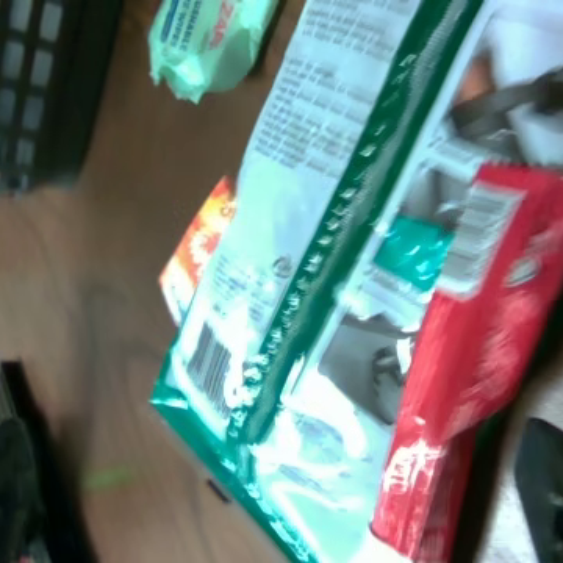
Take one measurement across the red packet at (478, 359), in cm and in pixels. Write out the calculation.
Physical size: about 3.2 cm
Edges: (418, 334), (521, 377)
Size in the image = sqrt((521 - 418)^2 + (377 - 334)^2) = 112 px
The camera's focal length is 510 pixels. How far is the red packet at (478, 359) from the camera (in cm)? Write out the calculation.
Distance = focal length * physical size / size in the image = 510 * 3.2 / 112 = 14.6 cm
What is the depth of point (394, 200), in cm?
17.1
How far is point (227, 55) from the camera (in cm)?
25.7
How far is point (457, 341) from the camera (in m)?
0.137
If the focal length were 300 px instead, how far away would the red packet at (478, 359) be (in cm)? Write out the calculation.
Distance = focal length * physical size / size in the image = 300 * 3.2 / 112 = 8.6 cm
